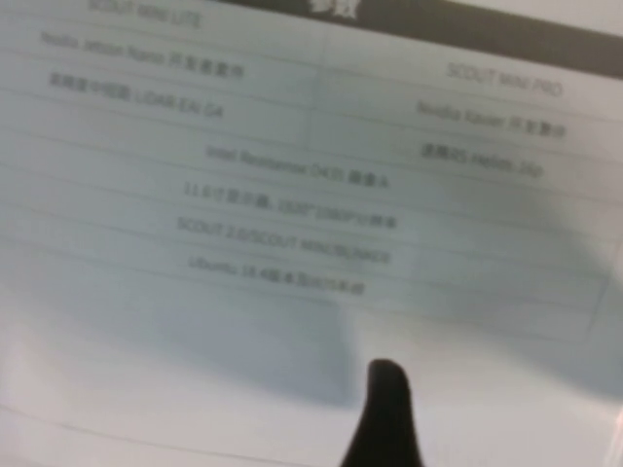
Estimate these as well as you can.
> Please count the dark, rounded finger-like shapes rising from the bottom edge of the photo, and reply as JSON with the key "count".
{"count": 1}
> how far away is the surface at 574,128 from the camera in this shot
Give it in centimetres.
13.7 cm
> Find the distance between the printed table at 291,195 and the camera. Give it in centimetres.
14.4 cm
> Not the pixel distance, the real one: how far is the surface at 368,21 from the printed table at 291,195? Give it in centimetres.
4.4 cm
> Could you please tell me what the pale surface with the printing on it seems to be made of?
It seems to be made of paper.
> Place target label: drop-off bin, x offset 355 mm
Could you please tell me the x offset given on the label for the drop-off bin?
355 mm
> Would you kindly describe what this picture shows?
It is a blurry close-up of a pale page printed with a table of Chinese and English text, with shadows across it and a dark, rounded shape at the bottom edge.
